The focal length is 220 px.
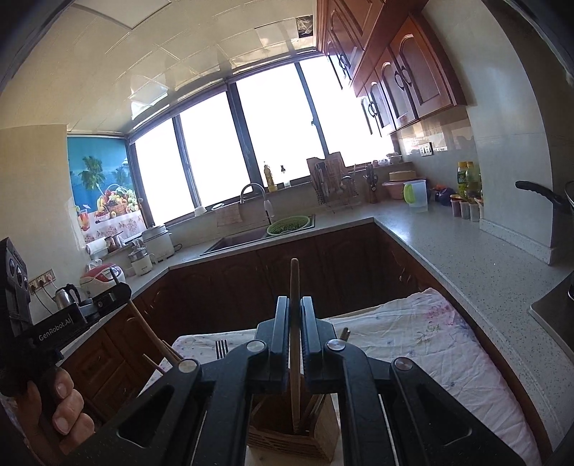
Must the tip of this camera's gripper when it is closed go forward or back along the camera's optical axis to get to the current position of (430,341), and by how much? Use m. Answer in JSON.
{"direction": "forward", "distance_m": 0.226}

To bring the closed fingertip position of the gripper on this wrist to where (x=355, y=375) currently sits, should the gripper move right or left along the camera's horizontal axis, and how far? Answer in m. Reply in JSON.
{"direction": "right", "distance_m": 0.019}

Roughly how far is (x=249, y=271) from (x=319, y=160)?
96.4 centimetres

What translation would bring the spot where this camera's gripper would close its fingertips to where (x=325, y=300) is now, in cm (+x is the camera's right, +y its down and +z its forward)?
(21.9, 31.4, 125.9)

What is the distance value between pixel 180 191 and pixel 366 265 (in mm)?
1890

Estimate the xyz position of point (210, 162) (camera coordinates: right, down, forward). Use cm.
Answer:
(-78.3, -80.5, 193.0)

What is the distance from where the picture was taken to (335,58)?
3.986 ft

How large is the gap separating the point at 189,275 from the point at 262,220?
0.74 metres

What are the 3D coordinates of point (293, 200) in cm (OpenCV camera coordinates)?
(1.1, -36.5, 174.5)

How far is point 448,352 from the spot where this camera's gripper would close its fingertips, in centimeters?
38.5

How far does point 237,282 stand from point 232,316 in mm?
293

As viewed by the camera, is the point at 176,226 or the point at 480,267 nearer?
the point at 480,267

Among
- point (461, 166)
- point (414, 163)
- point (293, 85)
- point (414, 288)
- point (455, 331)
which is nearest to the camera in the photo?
point (455, 331)

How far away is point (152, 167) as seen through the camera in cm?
196.5

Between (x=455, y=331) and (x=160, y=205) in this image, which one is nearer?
(x=455, y=331)

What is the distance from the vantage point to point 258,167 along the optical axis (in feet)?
6.18

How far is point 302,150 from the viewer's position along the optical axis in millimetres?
1807

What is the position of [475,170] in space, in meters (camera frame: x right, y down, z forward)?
(0.864, -0.359, 0.726)

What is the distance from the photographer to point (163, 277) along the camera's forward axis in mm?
1362

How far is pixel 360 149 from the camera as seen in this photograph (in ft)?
5.69

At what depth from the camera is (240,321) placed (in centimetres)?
150.7

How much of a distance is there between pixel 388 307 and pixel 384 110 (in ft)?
4.03

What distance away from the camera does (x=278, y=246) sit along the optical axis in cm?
130.4

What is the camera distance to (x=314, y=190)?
1.71m

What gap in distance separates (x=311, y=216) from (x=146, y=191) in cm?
186.9

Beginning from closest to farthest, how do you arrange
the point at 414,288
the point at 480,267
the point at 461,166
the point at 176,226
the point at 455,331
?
1. the point at 455,331
2. the point at 480,267
3. the point at 414,288
4. the point at 461,166
5. the point at 176,226
